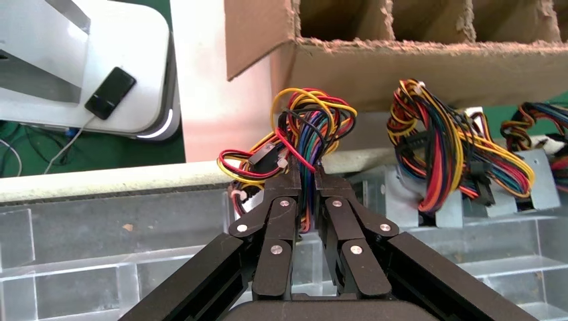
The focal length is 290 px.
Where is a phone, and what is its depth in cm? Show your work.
Location: (119, 83)
Opposite edges: (94, 114), (126, 73)
Size in pixels = sqrt((126 - 94)^2 + (114 - 73)^2) = 52 px
True size: about 16.3 cm
Depth = focal length * true size / size in pixels = 290 * 16.3 / 52 = 90.9 cm
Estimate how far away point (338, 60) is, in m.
0.29
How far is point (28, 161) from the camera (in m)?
1.05
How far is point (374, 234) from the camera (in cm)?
10.0
